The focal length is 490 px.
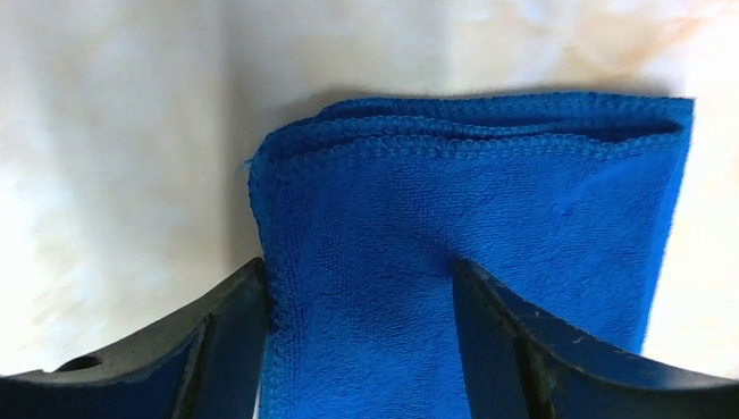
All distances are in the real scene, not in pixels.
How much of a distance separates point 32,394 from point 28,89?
4.18 inches

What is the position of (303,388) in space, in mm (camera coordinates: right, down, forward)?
(-21, 57, 156)

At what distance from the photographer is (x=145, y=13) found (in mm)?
122

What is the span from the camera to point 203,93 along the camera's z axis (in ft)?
0.434

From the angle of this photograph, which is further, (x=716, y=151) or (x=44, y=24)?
(x=716, y=151)

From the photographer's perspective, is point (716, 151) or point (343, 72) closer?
point (343, 72)

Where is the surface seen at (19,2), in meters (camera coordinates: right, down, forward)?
(-0.084, -0.049, 0.114)

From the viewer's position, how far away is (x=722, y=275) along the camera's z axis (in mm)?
213

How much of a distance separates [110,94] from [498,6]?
0.373 feet

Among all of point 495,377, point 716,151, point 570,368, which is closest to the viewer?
point 570,368

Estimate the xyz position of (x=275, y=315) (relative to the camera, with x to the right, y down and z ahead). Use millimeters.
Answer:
(-28, 31, 145)

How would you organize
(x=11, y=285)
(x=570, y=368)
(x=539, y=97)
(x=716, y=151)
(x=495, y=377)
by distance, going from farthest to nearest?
(x=716, y=151), (x=539, y=97), (x=11, y=285), (x=495, y=377), (x=570, y=368)

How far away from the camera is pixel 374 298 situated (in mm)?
154

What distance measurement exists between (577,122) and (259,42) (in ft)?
0.337

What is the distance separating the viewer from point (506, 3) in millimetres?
149

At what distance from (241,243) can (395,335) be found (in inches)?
2.26

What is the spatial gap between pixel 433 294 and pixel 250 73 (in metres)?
0.088

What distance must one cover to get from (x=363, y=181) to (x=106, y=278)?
0.080 metres

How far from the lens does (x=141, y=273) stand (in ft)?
0.466

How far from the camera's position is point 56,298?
13.7 centimetres

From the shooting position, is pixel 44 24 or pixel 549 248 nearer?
pixel 44 24

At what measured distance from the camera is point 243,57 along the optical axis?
0.132 m

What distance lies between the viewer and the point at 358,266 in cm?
15.0
